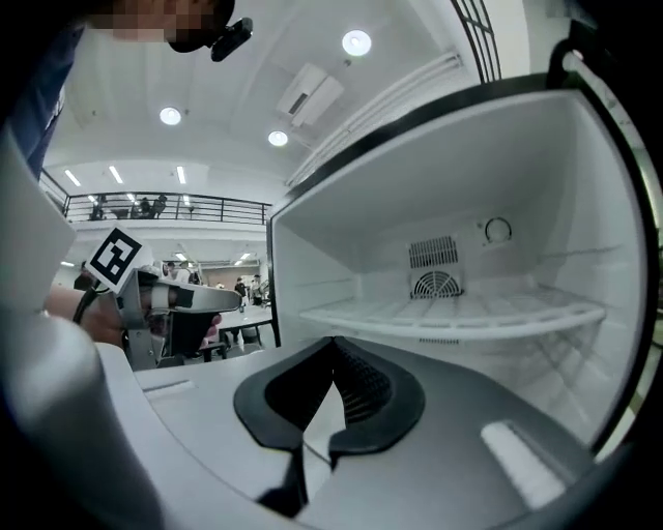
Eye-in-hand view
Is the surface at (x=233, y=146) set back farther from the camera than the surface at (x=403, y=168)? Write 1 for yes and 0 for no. 1
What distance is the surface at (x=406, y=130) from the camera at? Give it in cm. 9
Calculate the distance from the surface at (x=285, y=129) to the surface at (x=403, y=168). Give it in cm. 489
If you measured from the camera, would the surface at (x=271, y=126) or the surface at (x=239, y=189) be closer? surface at (x=271, y=126)
